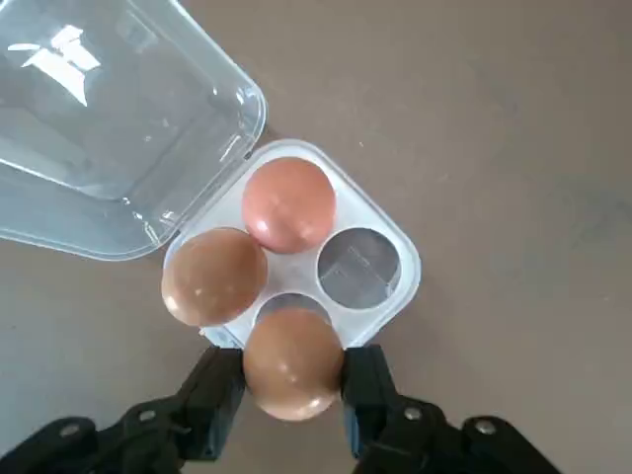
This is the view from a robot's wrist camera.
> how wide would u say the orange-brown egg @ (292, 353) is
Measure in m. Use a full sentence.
For the orange-brown egg @ (292, 353), the width is 0.032 m.
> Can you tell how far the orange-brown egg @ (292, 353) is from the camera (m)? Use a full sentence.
The range from the camera to the orange-brown egg @ (292, 353) is 0.120 m.
